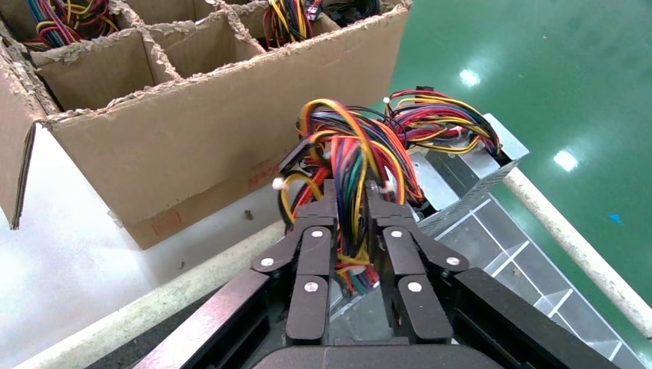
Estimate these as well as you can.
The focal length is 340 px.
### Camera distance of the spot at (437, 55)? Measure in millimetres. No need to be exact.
2033 mm

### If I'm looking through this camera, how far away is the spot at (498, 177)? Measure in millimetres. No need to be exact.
385 mm

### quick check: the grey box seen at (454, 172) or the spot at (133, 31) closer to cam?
The spot at (133, 31)

